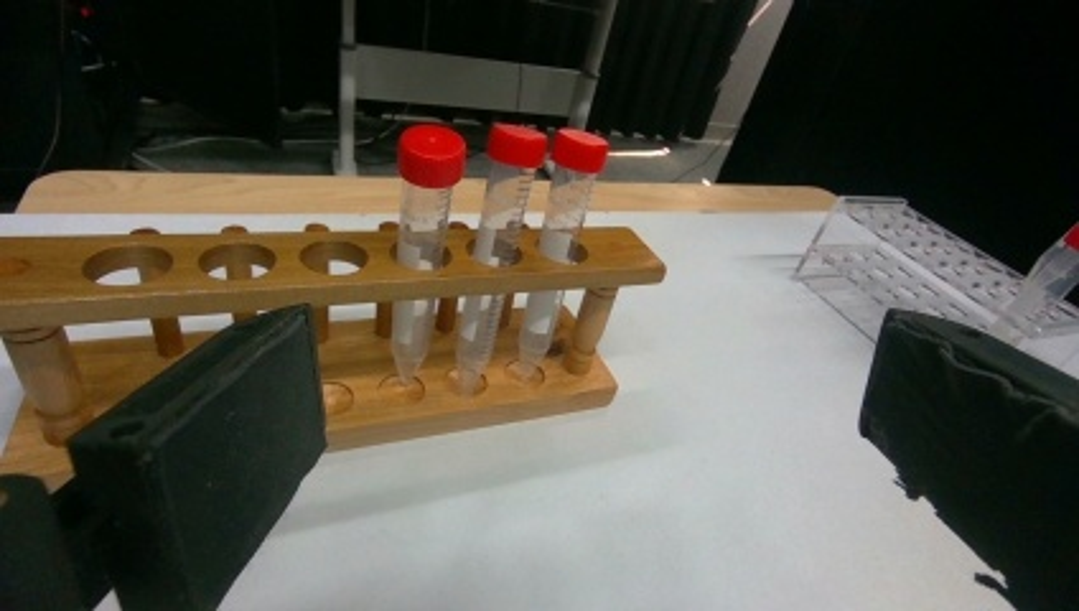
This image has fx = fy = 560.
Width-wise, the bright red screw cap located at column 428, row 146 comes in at 20 millimetres.
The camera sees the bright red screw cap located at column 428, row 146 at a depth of 171 millimetres.
